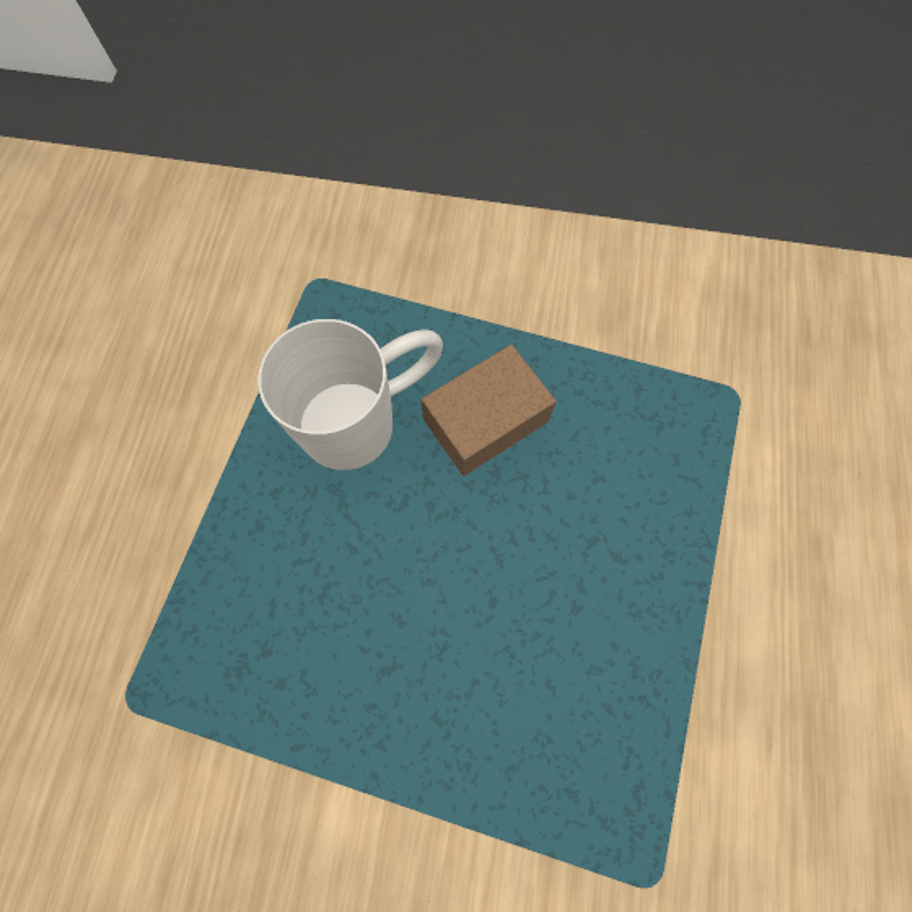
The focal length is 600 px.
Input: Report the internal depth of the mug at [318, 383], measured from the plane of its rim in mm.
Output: 77 mm.
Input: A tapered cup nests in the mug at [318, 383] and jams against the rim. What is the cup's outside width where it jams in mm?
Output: 69 mm.
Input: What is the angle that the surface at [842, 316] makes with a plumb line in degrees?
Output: 90°.
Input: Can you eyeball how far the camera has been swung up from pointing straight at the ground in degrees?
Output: 18°.
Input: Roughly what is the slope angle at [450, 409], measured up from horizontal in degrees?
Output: 0°.
